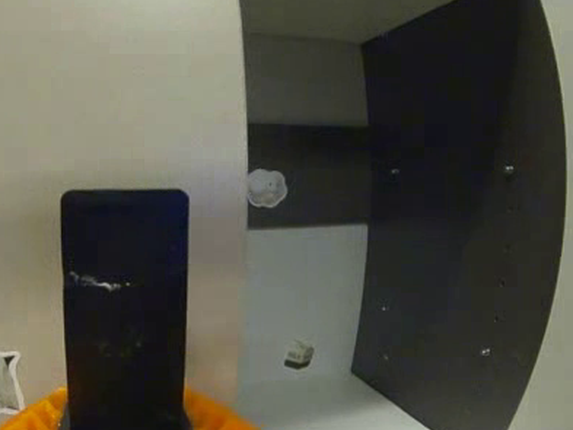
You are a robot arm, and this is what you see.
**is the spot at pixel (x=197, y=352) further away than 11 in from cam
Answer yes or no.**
no

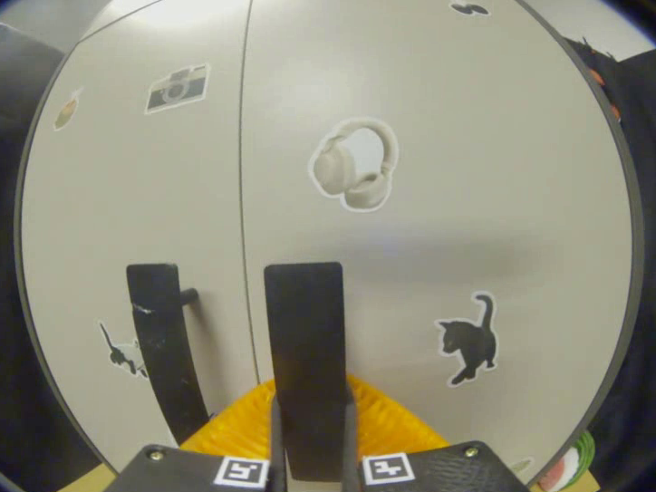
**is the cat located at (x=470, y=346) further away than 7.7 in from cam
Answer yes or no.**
no

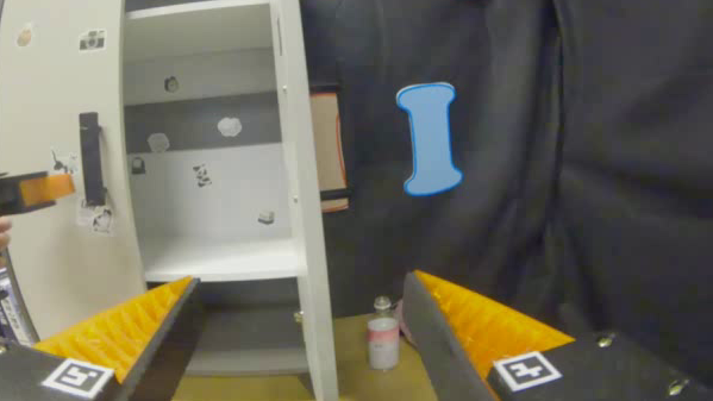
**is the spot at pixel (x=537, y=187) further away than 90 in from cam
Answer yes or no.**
no

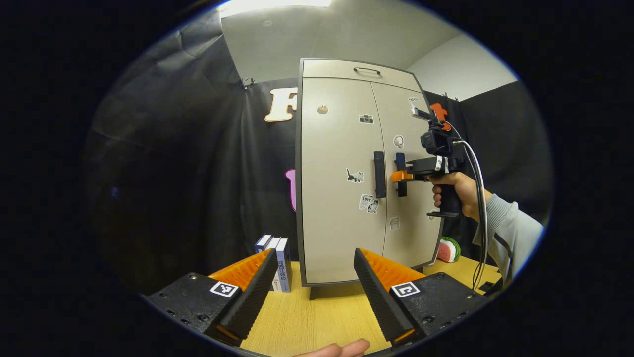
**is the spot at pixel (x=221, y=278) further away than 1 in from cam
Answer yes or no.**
yes

